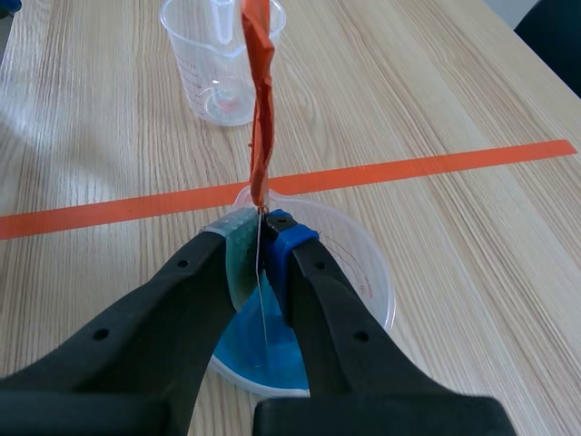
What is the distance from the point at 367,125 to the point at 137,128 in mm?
210

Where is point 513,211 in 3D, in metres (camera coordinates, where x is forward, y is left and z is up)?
(0.300, -0.185, 0.004)

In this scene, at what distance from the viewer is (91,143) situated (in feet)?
0.980

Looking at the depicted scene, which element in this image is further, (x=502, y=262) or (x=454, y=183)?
(x=454, y=183)

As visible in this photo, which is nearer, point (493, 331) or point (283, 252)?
point (283, 252)

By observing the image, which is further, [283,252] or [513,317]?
[513,317]

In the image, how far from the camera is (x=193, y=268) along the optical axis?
0.284 feet

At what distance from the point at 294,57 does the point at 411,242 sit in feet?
0.793

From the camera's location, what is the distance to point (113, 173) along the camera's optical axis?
0.285 m

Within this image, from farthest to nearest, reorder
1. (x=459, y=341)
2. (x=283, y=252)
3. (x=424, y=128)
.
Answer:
(x=424, y=128) → (x=459, y=341) → (x=283, y=252)

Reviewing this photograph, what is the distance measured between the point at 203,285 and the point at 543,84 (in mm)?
469

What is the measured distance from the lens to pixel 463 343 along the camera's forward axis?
23.7cm

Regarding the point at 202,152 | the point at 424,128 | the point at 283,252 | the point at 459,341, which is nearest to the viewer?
the point at 283,252

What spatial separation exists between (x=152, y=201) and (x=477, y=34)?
44.2 cm

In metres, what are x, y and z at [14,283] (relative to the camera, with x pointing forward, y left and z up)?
(0.232, 0.186, -0.045)

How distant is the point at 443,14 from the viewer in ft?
1.522

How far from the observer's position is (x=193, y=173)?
11.53 inches

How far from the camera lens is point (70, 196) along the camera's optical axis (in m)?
0.270

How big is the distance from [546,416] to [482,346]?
0.051 m

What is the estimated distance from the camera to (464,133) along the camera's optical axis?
1.137 feet

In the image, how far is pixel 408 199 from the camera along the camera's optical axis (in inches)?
11.70

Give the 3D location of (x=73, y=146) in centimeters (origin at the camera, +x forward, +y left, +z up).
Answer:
(29.6, 18.7, 5.8)

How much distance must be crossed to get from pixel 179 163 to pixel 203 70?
0.078 metres
